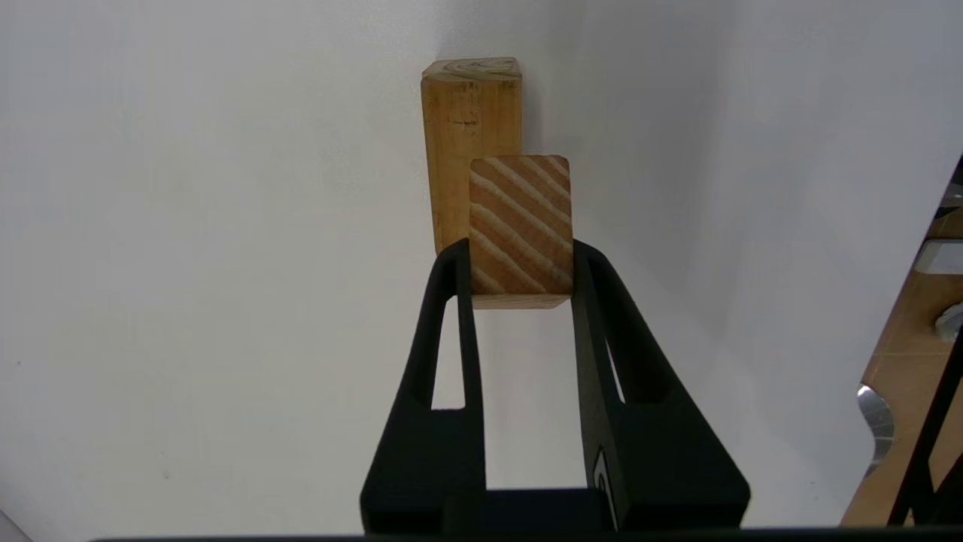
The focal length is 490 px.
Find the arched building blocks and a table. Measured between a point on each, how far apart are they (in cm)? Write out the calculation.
Arched building blocks: at (460, 151), depth ≈ 15.4 cm
Table: at (188, 263), depth ≈ 23.4 cm
Offset in the image plane ≈ 14.1 cm
Depth offset = 23.4 − 15.4 = 8.0 cm
Total distance = √(offset in the image plane² + depth offset²) = √(14.1² + 8.0²) = 16.2 cm
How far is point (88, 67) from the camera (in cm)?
18.8
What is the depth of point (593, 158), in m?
0.19
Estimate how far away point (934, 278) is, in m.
1.04
